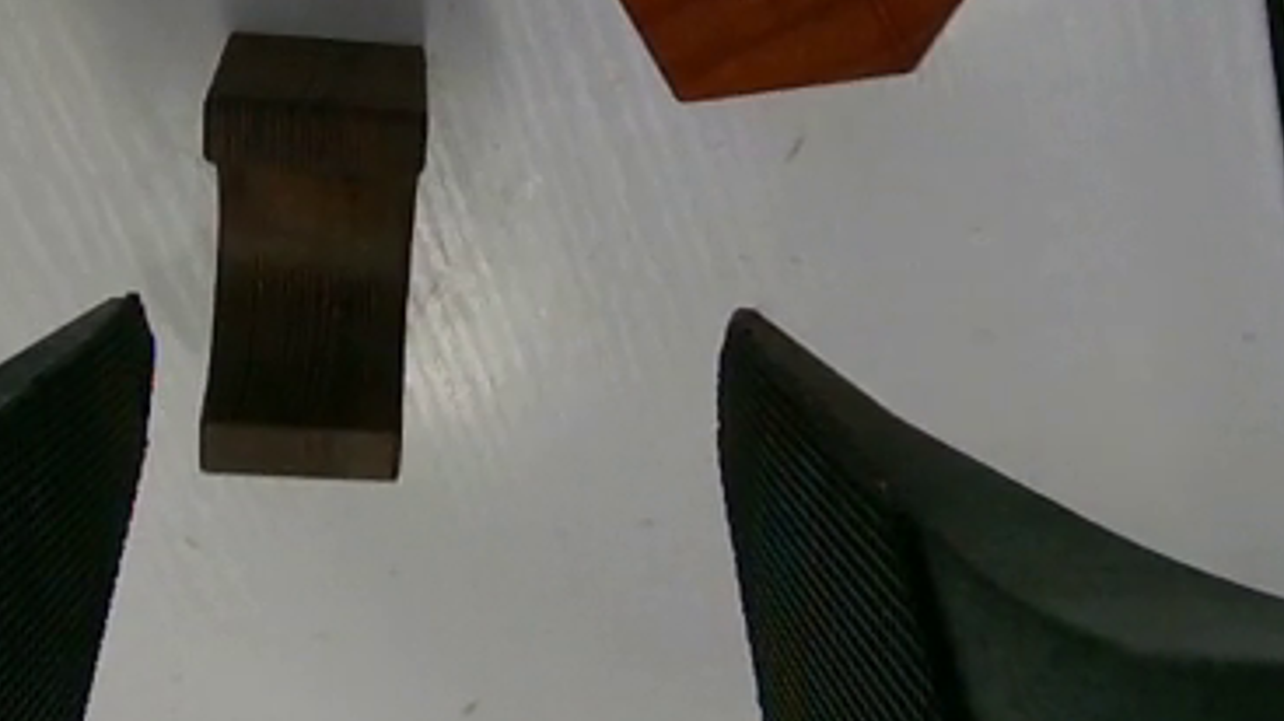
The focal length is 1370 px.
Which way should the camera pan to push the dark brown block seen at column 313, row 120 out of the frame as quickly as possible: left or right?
right
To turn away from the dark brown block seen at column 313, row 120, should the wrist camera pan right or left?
right
